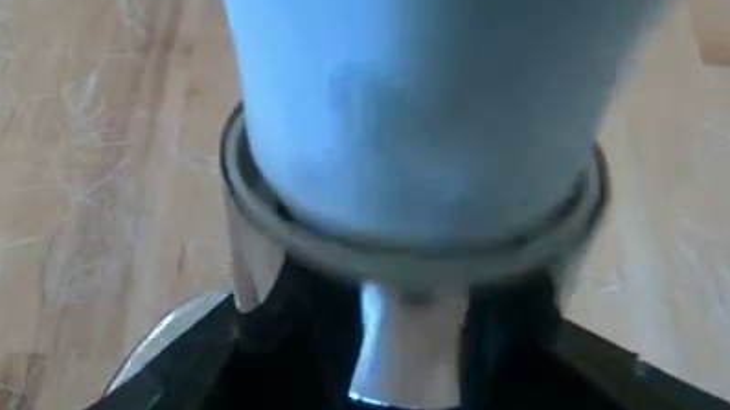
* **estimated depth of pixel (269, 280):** 2.7 inches
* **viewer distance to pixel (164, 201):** 6.8 inches
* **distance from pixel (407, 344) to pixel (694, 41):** 7.8 inches
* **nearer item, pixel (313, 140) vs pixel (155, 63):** pixel (313, 140)
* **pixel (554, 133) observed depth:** 2.4 inches
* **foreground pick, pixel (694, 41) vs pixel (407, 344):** pixel (407, 344)
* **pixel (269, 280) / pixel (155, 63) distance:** 5.8 inches
